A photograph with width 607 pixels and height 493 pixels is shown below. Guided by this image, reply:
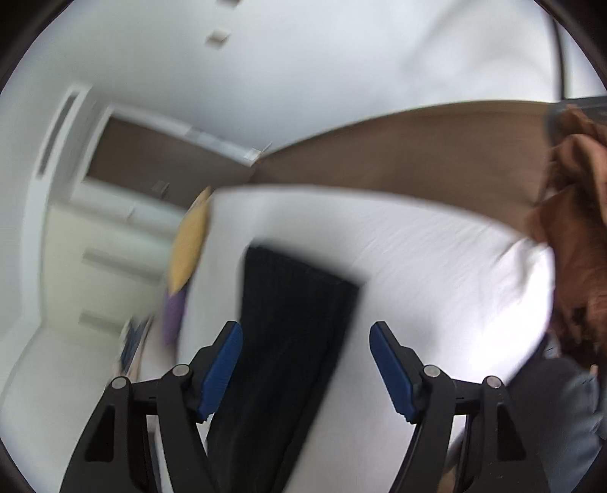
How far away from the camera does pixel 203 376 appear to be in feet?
0.234

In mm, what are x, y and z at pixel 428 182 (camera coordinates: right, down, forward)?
(541, -349, 869)

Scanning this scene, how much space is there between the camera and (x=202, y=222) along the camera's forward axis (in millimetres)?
1003

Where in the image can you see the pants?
(288, 325)

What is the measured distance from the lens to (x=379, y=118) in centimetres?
120.1

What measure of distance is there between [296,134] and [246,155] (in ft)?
4.457

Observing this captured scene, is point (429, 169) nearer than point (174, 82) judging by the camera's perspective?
Yes

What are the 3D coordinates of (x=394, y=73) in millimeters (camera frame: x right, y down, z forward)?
(416, -881, 752)

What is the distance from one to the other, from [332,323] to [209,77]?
1.798 meters

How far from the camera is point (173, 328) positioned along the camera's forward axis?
46.48 inches

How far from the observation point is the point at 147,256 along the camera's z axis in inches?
86.73

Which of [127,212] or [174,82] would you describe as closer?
[174,82]

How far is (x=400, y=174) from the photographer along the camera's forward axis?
1.011 meters

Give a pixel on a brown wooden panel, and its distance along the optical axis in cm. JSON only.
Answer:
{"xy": [398, 151], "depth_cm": 104.3}

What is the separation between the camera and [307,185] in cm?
171.3

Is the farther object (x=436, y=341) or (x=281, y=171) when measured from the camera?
(x=281, y=171)

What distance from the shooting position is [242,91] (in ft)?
4.216

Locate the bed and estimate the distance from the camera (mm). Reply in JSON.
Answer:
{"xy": [436, 273], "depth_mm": 172}

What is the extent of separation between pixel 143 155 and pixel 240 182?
1471 mm

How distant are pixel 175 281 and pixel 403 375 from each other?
1222 millimetres

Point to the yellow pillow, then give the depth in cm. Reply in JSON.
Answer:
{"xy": [189, 242], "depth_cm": 102.6}
